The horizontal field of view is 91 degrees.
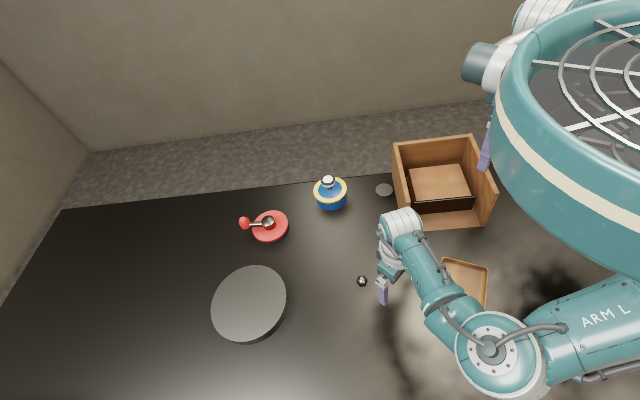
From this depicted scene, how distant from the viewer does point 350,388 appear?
0.615 metres

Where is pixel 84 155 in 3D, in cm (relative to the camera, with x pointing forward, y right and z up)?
(267.8, -199.7, 37.7)

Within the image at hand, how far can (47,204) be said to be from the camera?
7.599 ft

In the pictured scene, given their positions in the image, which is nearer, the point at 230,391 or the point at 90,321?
the point at 230,391

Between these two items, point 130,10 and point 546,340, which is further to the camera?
point 130,10

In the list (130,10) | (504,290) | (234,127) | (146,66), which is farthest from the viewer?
(234,127)

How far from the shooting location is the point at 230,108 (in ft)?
7.925

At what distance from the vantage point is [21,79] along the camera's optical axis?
221.8 cm

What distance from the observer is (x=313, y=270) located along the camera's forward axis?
2.567ft

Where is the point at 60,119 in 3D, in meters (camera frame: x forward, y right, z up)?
(2.486, -2.042, 0.634)

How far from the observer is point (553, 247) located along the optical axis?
0.722m

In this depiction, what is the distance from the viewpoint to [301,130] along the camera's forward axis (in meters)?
2.477

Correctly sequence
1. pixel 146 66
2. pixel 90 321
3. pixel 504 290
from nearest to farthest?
pixel 504 290 < pixel 90 321 < pixel 146 66

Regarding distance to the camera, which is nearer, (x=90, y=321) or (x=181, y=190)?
(x=90, y=321)

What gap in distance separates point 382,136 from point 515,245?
164.8 cm

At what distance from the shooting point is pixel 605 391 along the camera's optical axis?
21.69 inches

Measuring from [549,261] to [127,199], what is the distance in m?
2.504

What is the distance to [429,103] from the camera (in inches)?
94.13

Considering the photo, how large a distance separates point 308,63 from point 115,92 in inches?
56.26

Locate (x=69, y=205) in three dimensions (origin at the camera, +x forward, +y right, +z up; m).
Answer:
(2.369, -1.879, -0.041)

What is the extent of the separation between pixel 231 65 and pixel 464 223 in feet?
6.314

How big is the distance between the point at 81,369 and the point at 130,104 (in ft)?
7.161

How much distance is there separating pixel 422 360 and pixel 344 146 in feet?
5.920
